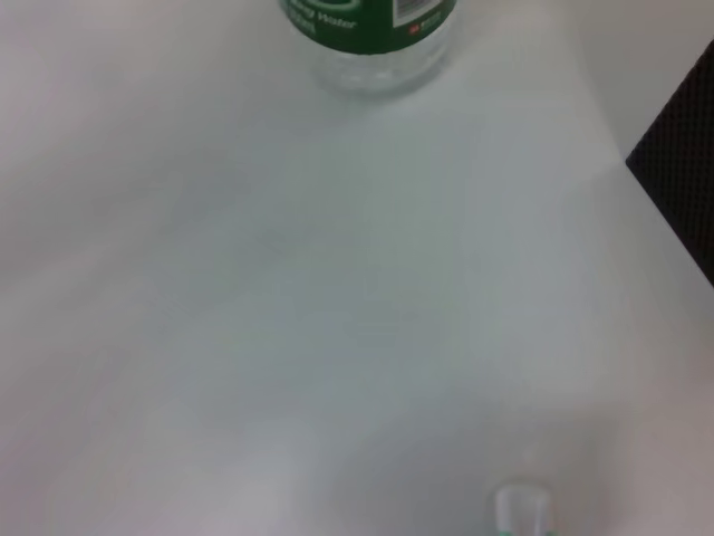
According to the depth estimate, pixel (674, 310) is 21.0 centimetres from the camera.
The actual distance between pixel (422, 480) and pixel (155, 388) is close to 8.7 centimetres.
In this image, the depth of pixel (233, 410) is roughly 20.9 centimetres.
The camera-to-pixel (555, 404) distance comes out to 20.4 centimetres.
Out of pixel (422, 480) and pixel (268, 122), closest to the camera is pixel (422, 480).
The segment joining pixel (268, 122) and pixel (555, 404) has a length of 13.2 centimetres.
